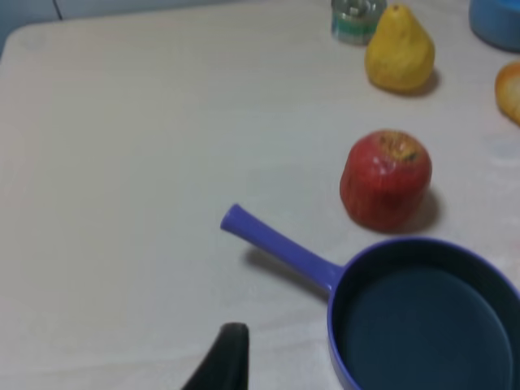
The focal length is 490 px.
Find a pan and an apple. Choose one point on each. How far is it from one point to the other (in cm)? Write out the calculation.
Pan: pixel (422, 326), depth ≈ 37.1 cm
Apple: pixel (386, 181), depth ≈ 38.3 cm
Offset across the image ≈ 11.1 cm
Depth offset = 38.3 − 37.1 = 1.2 cm
Straight-line distance = √(offset across the image² + depth offset²) = √(11.1² + 1.2²) = 11.2 cm
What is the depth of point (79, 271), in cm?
41.1
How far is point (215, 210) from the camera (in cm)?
44.3
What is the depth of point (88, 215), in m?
0.44
